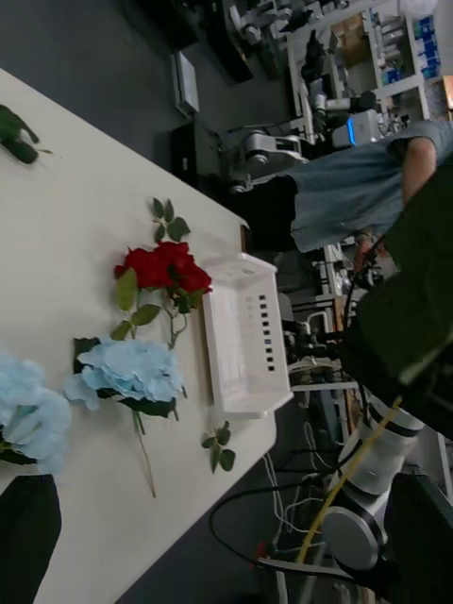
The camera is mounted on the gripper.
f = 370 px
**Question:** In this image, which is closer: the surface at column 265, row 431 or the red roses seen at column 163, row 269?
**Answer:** The red roses seen at column 163, row 269

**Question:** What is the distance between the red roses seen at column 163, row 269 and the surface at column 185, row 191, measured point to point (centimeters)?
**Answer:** ~33.5 cm

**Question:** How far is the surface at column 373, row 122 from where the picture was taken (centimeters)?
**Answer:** ~209.6 cm

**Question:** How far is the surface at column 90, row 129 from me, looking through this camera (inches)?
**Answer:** ~24.1 in

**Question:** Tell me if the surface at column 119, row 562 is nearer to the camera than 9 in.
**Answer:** Nope

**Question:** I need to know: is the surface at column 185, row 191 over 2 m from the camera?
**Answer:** Nope

